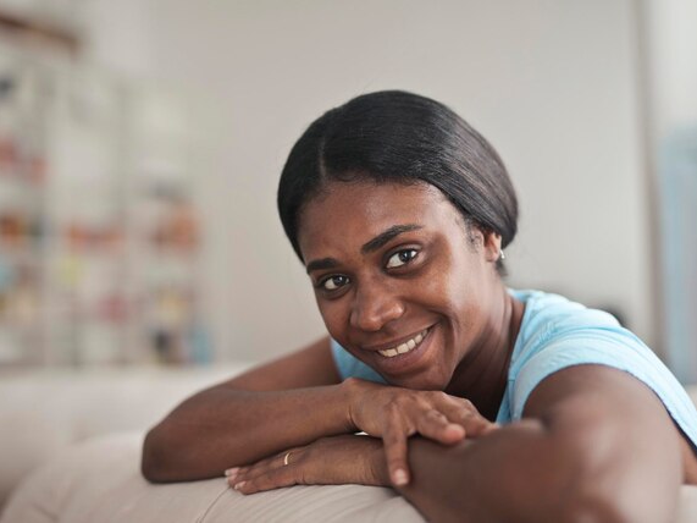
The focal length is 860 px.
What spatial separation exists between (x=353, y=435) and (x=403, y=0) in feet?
15.8

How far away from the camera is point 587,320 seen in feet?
3.57

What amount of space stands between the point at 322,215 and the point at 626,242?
4.30m

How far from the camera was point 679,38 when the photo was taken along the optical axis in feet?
13.1

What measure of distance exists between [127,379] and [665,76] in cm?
296

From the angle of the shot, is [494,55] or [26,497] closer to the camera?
[26,497]

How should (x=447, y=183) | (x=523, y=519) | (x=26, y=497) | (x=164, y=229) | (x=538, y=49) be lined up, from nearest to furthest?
(x=523, y=519) < (x=447, y=183) < (x=26, y=497) < (x=538, y=49) < (x=164, y=229)

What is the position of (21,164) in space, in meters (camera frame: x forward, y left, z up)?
(5.17, 1.97, 0.58)

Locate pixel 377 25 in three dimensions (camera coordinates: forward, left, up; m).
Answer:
(5.89, -0.20, 1.61)

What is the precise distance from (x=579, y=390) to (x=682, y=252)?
10.2 ft

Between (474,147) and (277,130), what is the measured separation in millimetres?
5356

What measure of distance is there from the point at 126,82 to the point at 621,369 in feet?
18.1

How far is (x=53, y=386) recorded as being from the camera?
2091 millimetres

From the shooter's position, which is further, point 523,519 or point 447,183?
point 447,183

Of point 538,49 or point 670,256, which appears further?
point 538,49

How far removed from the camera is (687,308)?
12.4 feet

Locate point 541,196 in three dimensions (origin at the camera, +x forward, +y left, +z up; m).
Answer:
(5.24, -1.17, 0.40)

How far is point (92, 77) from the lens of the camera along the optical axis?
18.4ft

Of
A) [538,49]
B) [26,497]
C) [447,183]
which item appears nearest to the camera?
[447,183]

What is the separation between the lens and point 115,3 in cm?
639

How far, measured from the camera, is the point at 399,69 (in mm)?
5224

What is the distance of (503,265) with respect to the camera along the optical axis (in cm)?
139

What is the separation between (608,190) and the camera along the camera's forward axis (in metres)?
5.11
